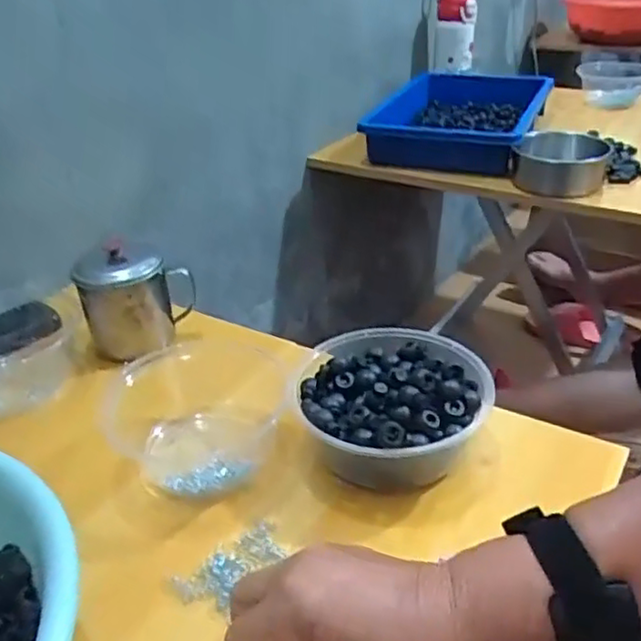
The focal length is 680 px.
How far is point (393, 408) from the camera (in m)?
0.473
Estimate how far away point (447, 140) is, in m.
1.071
